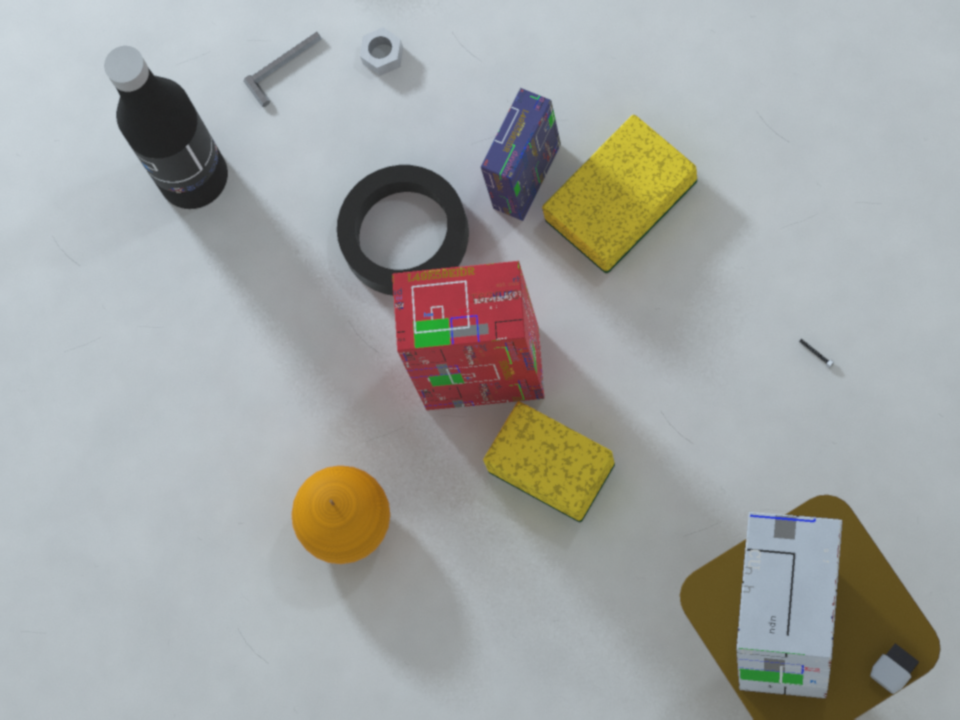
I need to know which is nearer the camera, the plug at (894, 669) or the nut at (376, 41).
plug
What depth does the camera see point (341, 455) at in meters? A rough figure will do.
2.0
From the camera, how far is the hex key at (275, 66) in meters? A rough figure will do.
2.1
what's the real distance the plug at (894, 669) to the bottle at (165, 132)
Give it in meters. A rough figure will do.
0.7
